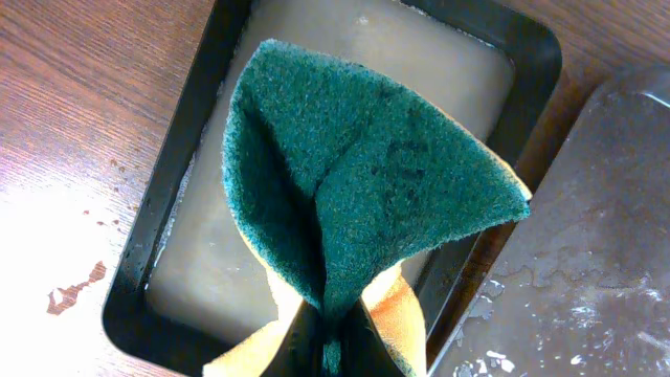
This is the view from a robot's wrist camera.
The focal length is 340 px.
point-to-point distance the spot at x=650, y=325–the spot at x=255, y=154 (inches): 12.7
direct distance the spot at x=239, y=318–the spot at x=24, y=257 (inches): 6.0
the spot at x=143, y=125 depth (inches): 8.8
